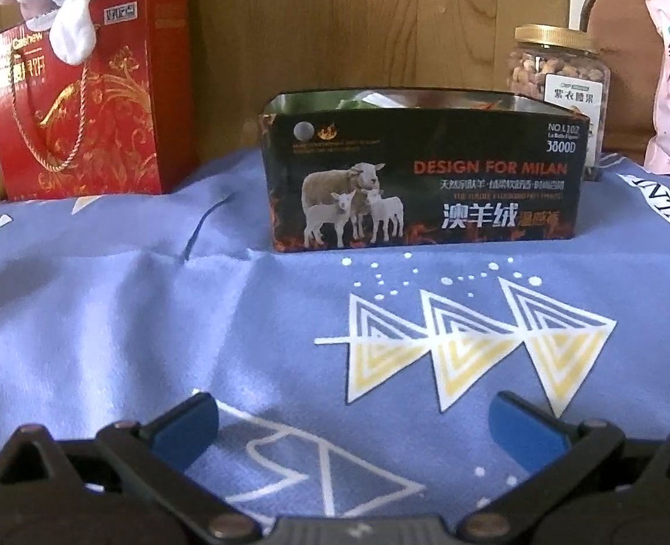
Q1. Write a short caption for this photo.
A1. Gripper facing a box on a blue cloth

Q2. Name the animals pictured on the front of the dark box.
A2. A sheep and two lambs

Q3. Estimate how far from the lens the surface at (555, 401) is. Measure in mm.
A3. ~149 mm

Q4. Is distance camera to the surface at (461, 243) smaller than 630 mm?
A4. yes

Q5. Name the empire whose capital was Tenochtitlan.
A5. The Aztec Empire

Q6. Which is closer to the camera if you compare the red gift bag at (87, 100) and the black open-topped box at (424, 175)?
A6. the black open-topped box

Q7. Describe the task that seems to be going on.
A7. A gripper seems to be approaching a box on a cloth-covered table, perhaps to put something in it or take something out.

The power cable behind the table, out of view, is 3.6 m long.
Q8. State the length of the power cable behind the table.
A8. The power cable is 3.6 m long.

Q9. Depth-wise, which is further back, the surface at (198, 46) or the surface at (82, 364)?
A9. the surface at (198, 46)

